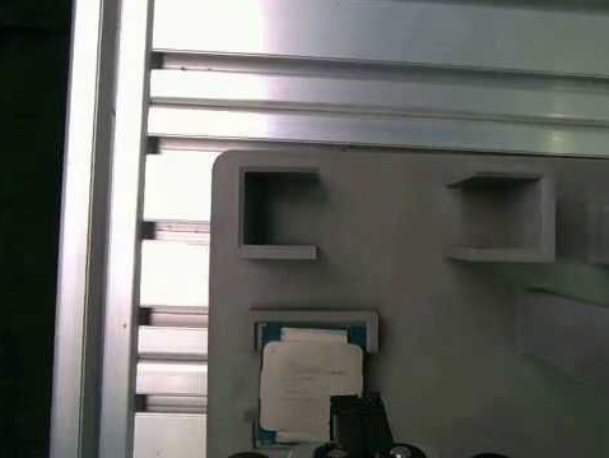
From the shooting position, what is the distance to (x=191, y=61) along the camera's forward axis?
241 mm

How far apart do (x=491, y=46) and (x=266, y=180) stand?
0.418 ft

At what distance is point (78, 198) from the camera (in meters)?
0.238

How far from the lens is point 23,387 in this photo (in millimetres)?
1060

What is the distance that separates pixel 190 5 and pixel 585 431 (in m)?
0.275

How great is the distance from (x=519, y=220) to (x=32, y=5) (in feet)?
3.825

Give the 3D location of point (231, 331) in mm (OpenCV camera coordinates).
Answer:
(-33, 46, 232)

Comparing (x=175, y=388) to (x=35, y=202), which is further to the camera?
(x=35, y=202)

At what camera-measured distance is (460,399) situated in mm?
232

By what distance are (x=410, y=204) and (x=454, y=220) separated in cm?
2.2

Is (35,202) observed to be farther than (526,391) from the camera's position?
Yes

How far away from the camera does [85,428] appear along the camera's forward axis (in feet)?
0.786

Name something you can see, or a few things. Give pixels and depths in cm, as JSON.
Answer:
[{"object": "cpu", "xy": [307, 383], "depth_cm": 21.7}]

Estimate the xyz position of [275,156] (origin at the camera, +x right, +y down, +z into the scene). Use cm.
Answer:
(-1.3, -3.3, 23.2)

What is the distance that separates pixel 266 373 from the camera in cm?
21.7

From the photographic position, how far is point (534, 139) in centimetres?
24.0

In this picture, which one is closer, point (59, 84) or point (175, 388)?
point (175, 388)

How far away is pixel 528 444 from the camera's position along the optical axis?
0.762 feet
